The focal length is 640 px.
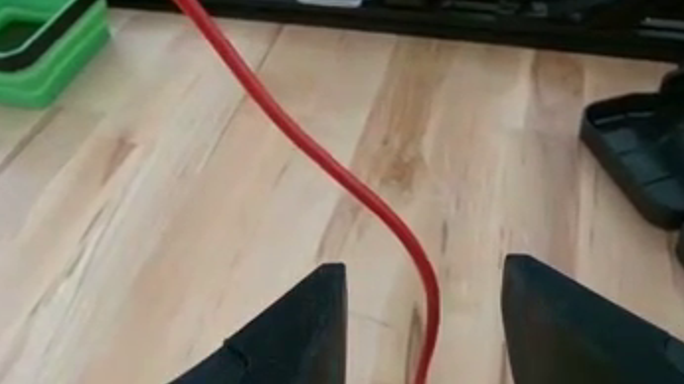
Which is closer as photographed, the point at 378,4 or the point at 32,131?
the point at 32,131

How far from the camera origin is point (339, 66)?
0.455 meters

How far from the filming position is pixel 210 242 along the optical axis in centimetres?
35.6

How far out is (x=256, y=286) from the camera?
0.334 metres

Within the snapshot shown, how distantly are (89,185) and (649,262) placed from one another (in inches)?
12.61

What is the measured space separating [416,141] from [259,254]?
0.121 m

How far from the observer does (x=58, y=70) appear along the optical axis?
0.449m

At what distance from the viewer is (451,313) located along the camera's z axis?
0.313m

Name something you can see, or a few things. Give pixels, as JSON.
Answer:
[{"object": "red cord", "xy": [240, 66]}]

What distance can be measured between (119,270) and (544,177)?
242mm

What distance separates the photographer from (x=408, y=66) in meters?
0.449

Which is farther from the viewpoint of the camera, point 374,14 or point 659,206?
point 374,14

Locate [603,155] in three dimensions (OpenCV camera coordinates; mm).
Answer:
(151, -21, 364)

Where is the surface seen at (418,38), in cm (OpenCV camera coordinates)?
(5.6, -11.3, 47.0)

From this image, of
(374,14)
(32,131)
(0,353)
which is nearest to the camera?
(0,353)

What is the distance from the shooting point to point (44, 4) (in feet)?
1.613

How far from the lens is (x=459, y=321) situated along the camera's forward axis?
309 millimetres

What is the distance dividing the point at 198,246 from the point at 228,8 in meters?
0.229
